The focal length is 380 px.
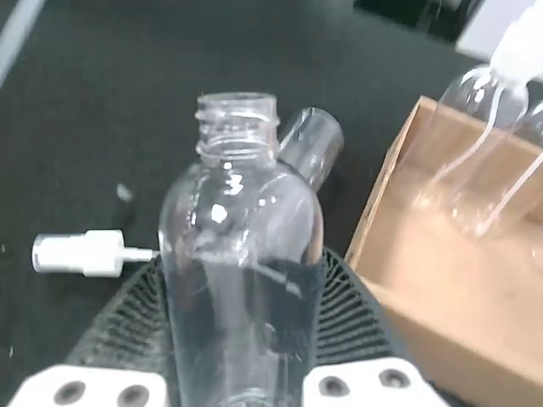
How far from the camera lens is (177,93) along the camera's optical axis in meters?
0.28

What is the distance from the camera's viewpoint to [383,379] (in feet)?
0.33

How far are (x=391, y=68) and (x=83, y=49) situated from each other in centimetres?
23.9

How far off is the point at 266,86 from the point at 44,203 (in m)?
0.17

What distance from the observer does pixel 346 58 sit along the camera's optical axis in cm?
31.4

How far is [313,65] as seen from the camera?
30.5cm

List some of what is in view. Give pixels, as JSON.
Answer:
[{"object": "uncapped bottle", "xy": [238, 211]}]

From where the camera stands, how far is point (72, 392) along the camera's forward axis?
94 millimetres

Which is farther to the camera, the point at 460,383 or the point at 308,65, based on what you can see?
the point at 308,65

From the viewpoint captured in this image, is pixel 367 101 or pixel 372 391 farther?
pixel 367 101

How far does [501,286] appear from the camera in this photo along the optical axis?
227 millimetres

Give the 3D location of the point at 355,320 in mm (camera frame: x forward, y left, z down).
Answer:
(119, -28, 38)

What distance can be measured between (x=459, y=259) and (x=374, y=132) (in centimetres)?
10.1

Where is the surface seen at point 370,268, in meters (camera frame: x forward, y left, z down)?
(0.223, -0.060, 0.040)

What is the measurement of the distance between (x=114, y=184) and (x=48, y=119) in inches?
2.79

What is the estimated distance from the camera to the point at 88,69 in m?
0.28

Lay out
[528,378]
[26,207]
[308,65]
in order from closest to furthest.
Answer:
[528,378]
[26,207]
[308,65]

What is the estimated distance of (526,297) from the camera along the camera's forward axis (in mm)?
224
